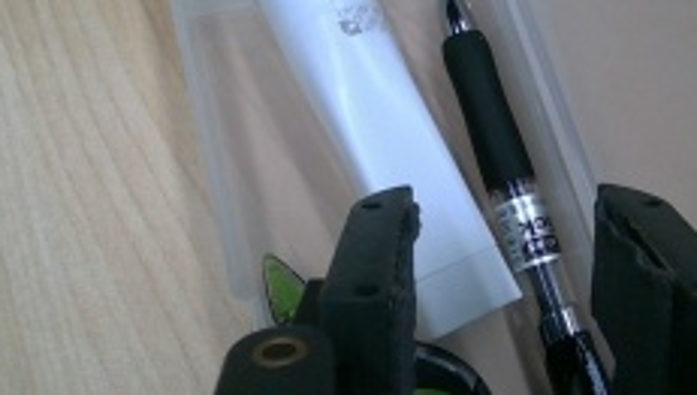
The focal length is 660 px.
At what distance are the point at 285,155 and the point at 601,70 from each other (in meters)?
0.083

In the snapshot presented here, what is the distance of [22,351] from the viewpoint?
147mm

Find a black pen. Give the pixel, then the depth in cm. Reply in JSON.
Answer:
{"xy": [523, 239], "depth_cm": 13.9}

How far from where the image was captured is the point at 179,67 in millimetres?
164

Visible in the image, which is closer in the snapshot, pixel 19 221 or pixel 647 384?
pixel 647 384

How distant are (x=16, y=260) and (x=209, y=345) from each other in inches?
1.77

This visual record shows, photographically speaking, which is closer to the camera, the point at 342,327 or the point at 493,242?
the point at 342,327

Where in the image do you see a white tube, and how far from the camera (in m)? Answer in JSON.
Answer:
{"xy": [378, 134], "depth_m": 0.139}

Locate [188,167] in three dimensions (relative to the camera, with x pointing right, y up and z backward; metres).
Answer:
(-0.035, 0.007, -0.157)

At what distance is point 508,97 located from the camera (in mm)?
154

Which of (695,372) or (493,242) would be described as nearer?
(695,372)

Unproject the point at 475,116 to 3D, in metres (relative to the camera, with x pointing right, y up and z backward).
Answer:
(0.029, 0.018, -0.146)

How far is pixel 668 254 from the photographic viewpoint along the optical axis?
0.073m

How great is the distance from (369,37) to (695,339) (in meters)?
0.096

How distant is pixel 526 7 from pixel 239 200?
83 millimetres

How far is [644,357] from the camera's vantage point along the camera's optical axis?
0.244 ft

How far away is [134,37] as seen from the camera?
166 millimetres

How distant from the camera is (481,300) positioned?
0.448 feet

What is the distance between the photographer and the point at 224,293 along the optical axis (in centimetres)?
14.8
